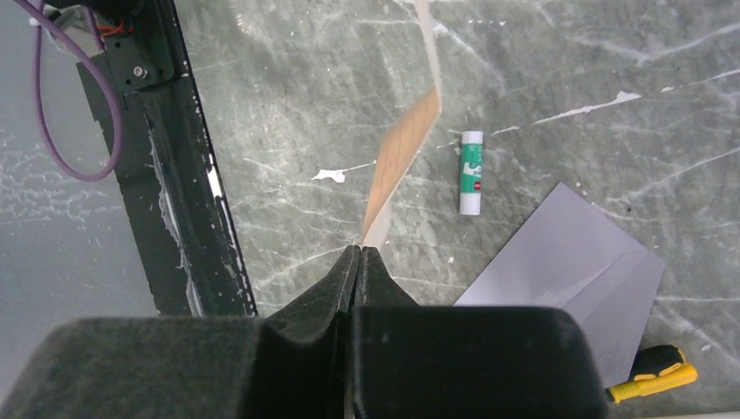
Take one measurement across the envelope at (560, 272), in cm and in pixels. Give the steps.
Physical span ≈ 15.8 cm
Edges: (507, 243), (647, 320)
Span in the image = sqrt((647 - 507)^2 + (320 - 243)^2) = 160 px
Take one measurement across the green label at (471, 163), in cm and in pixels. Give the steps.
Physical span ≈ 4.6 cm
Edges: (471, 144), (471, 192)
Span in the image = 192 - 144 = 48 px
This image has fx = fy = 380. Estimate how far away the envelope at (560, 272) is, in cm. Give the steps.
Depth = focal length * physical span / span in the image = 380 * 15.8 / 160 = 37.5 cm
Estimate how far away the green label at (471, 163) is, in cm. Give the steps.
Depth = focal length * physical span / span in the image = 380 * 4.6 / 48 = 36.4 cm
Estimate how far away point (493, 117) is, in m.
0.375
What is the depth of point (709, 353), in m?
0.374
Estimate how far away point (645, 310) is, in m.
0.374
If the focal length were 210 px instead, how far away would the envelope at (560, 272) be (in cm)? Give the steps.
Depth = focal length * physical span / span in the image = 210 * 15.8 / 160 = 20.7 cm
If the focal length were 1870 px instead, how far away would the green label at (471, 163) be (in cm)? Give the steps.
Depth = focal length * physical span / span in the image = 1870 * 4.6 / 48 = 179.2 cm
